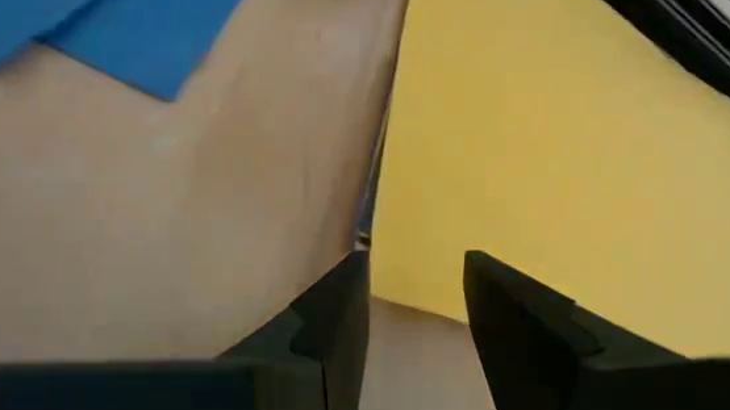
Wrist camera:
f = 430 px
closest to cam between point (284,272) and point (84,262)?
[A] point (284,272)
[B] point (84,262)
[B] point (84,262)
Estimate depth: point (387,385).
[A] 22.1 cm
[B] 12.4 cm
[B] 12.4 cm
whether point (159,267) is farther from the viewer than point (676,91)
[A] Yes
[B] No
[B] No
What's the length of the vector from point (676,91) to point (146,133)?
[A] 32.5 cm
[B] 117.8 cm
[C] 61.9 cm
[A] 32.5 cm
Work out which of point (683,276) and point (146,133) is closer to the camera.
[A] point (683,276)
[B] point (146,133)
[B] point (146,133)
